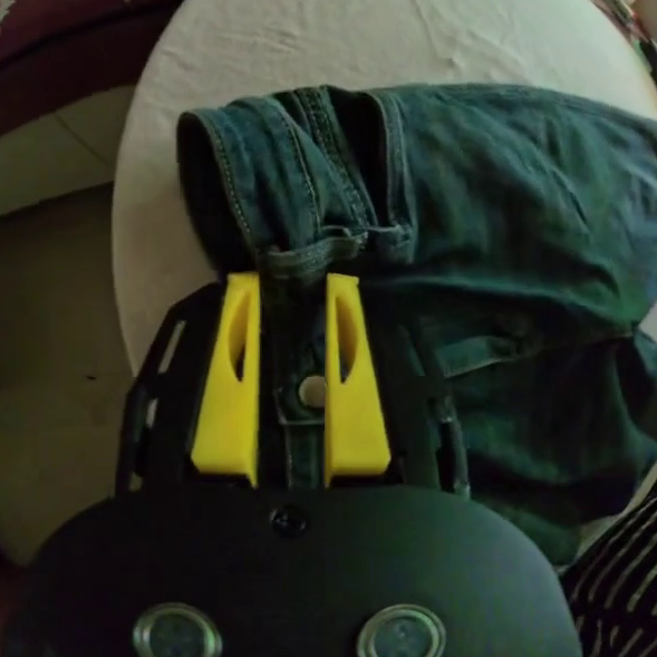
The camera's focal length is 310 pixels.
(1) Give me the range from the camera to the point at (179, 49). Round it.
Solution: Around 18 centimeters.
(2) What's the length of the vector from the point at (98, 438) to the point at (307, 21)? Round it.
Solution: 146 centimeters or so.
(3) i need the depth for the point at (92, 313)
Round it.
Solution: 99 centimeters, roughly.
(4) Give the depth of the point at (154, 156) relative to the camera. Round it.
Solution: It's 19 centimeters away.
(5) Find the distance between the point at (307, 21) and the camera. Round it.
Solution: The depth is 21 centimeters.
